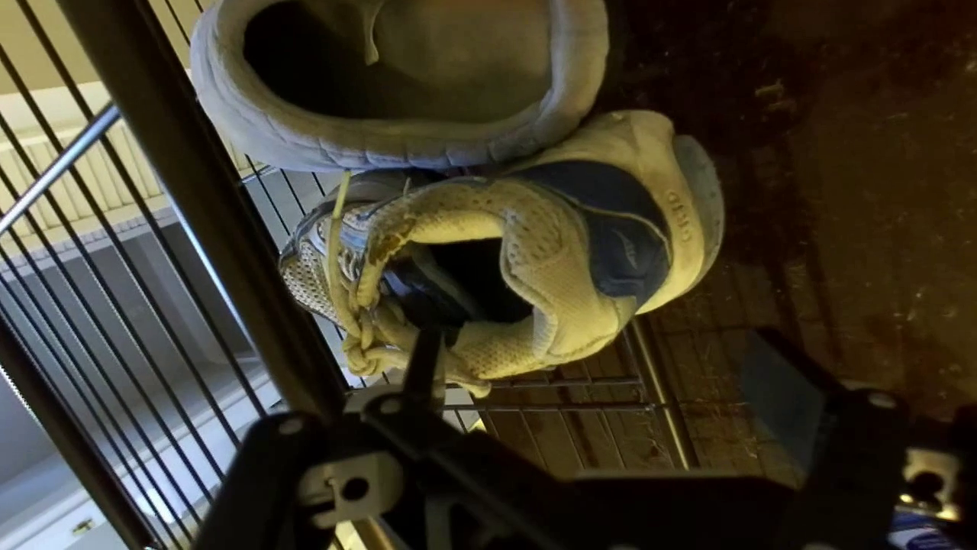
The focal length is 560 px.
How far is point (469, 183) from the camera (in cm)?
20.7
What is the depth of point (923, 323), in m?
0.34
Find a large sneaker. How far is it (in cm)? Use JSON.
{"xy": [523, 257], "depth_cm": 17.3}
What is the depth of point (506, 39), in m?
0.22
